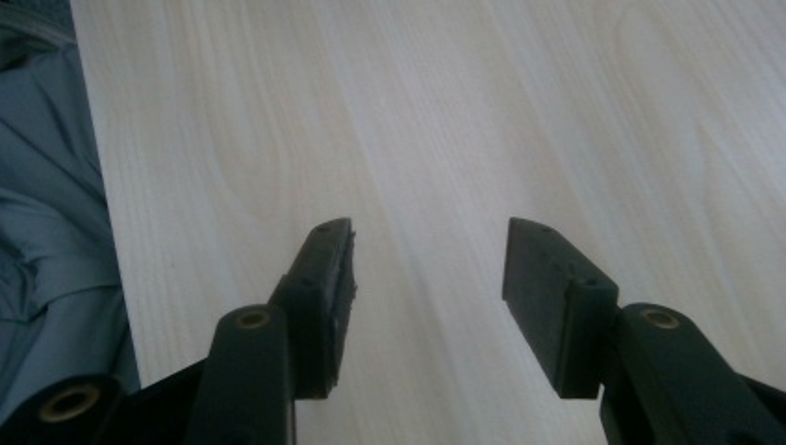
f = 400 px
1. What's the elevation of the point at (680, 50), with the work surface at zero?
0.0 centimeters.
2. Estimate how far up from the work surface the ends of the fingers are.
5.5 centimeters.
